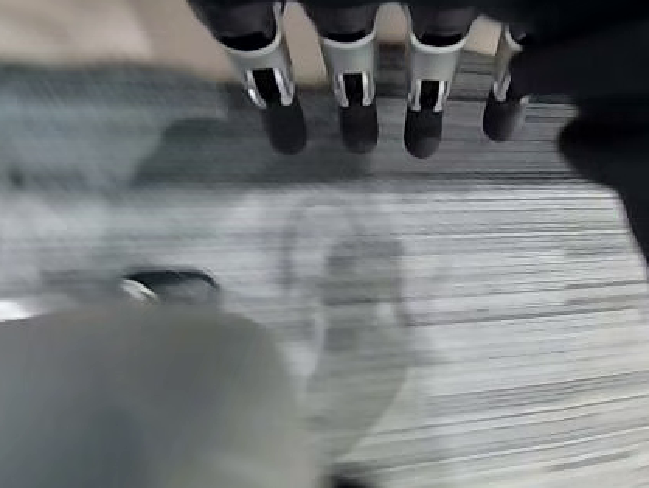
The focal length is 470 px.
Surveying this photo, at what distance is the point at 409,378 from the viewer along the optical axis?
0.659 metres

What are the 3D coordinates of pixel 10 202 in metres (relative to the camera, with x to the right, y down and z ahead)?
(-0.345, -0.047, 0.563)

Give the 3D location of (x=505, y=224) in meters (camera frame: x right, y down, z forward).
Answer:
(0.259, -0.028, 0.645)

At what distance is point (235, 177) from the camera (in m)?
0.581

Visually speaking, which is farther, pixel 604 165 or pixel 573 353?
pixel 573 353

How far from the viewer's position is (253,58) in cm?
12.3

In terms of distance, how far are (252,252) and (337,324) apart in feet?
0.481

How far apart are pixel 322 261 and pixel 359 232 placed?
6.2cm

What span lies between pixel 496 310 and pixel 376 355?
18.6 centimetres

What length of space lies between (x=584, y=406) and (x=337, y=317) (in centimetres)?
44.0

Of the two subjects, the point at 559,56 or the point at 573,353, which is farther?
the point at 573,353

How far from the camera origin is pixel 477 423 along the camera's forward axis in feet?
2.270

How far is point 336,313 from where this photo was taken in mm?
626

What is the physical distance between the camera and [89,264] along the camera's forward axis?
581 mm

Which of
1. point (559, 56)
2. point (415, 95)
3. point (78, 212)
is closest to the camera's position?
point (559, 56)

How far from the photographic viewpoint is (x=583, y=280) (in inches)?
26.93

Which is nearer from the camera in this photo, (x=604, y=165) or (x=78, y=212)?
(x=604, y=165)

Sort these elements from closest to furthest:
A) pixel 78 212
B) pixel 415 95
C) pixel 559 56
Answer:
pixel 559 56 → pixel 415 95 → pixel 78 212

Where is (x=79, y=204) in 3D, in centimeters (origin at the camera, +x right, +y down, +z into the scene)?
(-27.6, -4.7, 57.0)

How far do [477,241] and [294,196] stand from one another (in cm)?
26.4

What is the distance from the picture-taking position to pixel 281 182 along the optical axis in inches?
23.17

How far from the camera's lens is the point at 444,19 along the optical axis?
0.113m

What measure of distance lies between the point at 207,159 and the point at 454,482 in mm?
579
